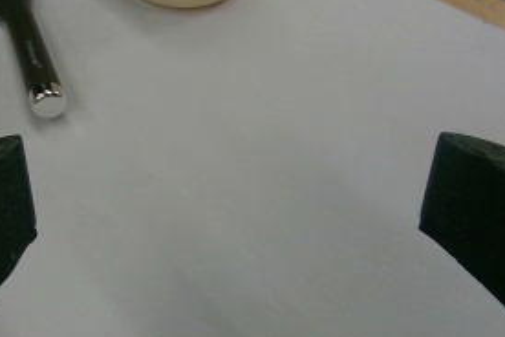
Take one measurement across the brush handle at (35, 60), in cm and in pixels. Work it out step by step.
Physical span ≈ 1.6 cm
Opposite edges: (21, 65), (49, 57)
Span in the image = √((49 - 21)² + (65 - 57)²) = 29 px
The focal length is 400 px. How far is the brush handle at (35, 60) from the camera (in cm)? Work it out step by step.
Depth = focal length × physical span / span in the image = 400 × 1.6 / 29 = 22.1 cm
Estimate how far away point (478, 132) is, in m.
0.245
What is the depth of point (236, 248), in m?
0.187
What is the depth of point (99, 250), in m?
0.181
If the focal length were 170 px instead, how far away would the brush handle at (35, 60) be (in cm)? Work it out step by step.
Depth = focal length × physical span / span in the image = 170 × 1.6 / 29 = 9.4 cm
